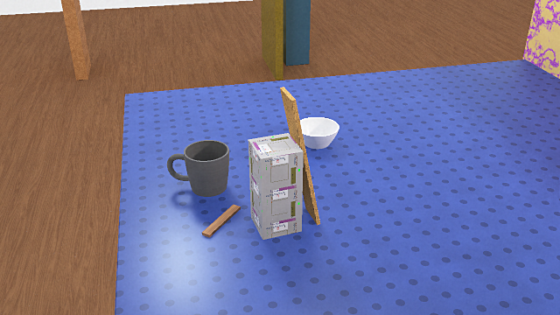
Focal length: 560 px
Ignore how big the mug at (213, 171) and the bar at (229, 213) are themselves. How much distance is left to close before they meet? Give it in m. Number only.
0.045
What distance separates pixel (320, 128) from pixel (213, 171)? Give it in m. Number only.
0.306
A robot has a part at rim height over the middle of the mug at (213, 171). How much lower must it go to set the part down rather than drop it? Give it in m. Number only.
0.070
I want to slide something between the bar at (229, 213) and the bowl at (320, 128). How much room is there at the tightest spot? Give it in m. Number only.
0.231
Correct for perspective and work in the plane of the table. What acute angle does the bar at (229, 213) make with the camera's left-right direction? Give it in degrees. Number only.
61
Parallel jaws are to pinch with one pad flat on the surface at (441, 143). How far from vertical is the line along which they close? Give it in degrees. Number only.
0
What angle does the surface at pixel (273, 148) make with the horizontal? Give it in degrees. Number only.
0
